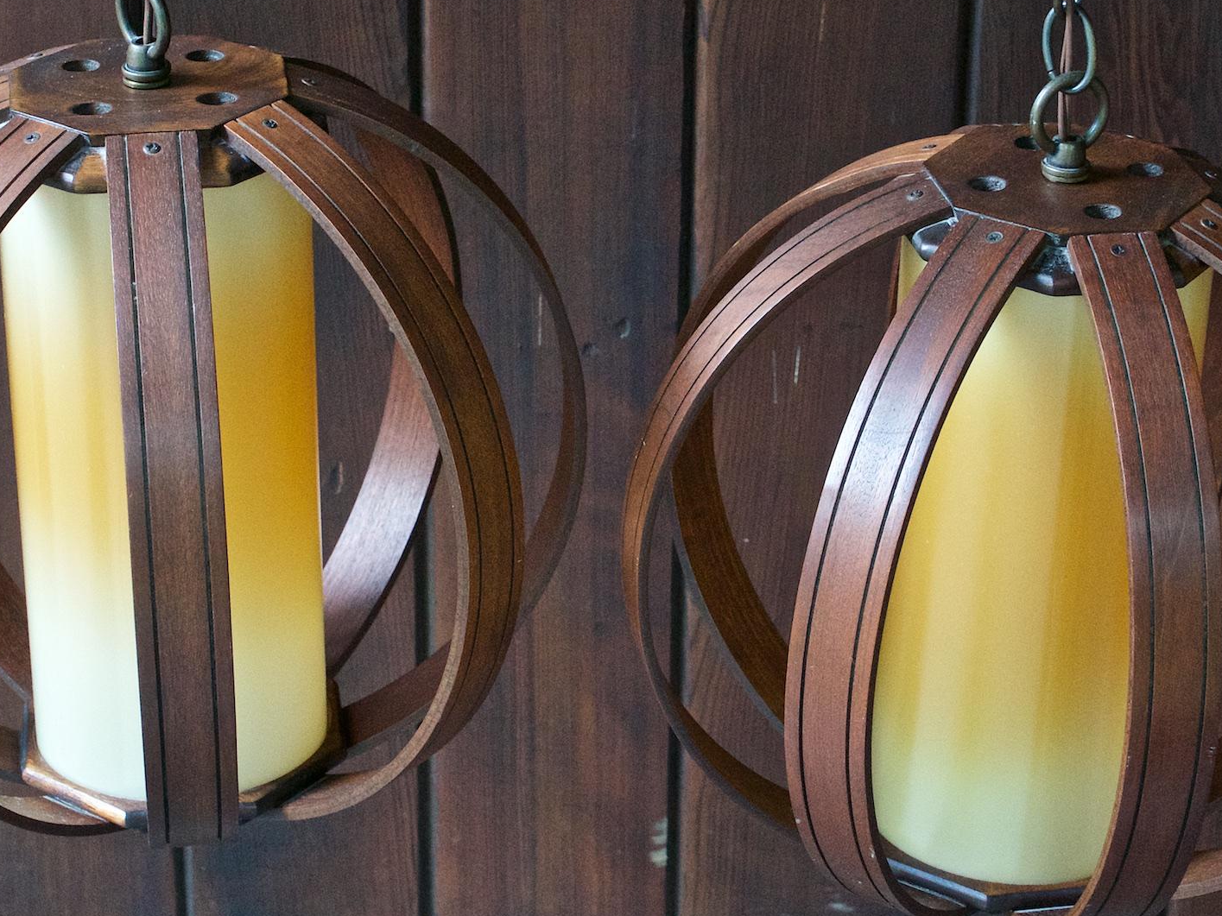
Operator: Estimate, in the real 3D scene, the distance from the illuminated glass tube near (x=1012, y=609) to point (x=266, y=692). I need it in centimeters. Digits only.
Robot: 27.6
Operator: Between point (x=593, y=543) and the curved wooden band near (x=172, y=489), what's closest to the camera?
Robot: curved wooden band near (x=172, y=489)
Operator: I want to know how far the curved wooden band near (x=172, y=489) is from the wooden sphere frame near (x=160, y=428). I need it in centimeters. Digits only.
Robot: 2.1
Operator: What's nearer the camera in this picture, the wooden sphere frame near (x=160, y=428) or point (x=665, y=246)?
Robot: wooden sphere frame near (x=160, y=428)
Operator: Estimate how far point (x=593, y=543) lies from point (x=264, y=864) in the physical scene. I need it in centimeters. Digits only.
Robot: 25.2
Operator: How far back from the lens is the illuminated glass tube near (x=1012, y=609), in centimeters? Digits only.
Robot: 105.0
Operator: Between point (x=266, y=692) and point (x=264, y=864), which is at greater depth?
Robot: point (x=264, y=864)
